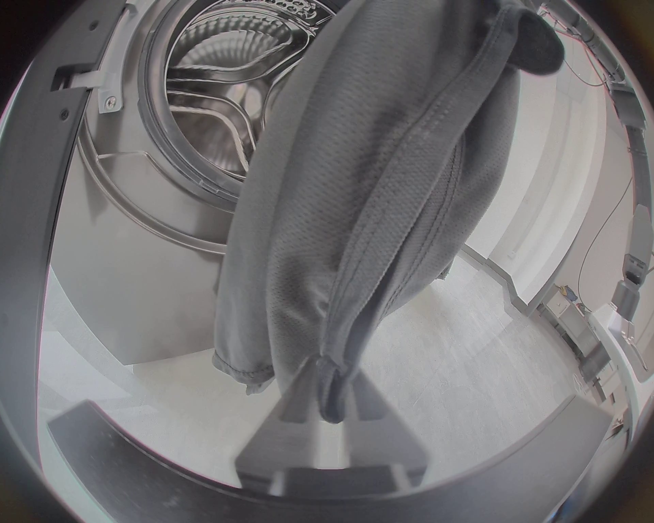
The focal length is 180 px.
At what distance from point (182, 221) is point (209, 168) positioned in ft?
0.202

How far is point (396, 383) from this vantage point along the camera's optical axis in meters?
0.369

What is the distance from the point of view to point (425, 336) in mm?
534

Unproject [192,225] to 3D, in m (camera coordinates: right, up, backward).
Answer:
(-0.146, 0.039, -0.163)

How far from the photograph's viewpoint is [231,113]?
293 mm

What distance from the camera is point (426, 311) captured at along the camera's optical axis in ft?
2.154

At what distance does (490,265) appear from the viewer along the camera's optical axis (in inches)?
75.25

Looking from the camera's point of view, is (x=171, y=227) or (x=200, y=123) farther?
(x=200, y=123)

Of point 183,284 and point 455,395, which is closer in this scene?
point 183,284

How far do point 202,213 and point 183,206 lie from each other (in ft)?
0.072

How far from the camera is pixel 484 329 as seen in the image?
67.1 centimetres

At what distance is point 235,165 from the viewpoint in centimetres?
38.2

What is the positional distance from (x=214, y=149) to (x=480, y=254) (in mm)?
2660

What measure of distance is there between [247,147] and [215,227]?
31.5 centimetres

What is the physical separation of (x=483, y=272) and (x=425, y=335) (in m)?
1.709

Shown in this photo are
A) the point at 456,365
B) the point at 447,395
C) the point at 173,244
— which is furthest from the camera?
the point at 456,365

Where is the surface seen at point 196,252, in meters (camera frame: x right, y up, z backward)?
(-0.150, 0.011, -0.176)

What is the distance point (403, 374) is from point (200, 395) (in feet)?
1.523

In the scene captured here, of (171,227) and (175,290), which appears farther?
(175,290)

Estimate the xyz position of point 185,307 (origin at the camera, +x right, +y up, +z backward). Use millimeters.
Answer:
(-201, -66, -207)

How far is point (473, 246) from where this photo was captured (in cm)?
181.8

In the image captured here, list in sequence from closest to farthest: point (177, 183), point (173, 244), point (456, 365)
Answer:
point (177, 183)
point (173, 244)
point (456, 365)

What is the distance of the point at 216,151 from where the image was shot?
1.101 ft
